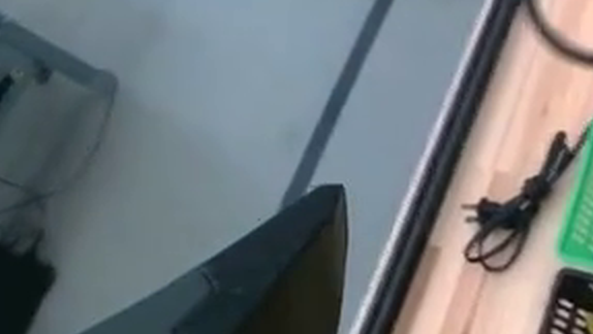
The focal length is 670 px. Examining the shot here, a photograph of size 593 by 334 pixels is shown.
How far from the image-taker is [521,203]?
51.6 cm

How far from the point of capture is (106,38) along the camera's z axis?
305.5cm

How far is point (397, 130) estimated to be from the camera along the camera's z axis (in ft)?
5.900

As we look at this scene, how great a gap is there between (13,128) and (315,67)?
1667 mm

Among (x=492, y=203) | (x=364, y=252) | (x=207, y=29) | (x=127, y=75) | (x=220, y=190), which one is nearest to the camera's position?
(x=492, y=203)

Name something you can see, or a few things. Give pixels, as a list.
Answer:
- black cable [513,205]

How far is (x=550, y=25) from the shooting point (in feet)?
1.910

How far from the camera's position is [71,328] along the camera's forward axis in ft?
7.678

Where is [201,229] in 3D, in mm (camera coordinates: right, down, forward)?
(-271, 185, 2135)

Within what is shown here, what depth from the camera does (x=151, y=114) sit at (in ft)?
8.472

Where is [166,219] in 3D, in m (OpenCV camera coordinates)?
(-0.396, 0.161, 2.268)

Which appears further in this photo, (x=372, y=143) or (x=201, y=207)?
(x=201, y=207)

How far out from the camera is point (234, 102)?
7.562ft

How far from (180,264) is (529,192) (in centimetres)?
171.9

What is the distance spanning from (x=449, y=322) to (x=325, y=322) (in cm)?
47.3

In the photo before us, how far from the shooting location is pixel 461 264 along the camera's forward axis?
1.805 feet

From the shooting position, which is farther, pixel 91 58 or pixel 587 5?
pixel 91 58

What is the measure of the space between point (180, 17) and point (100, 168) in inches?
25.85
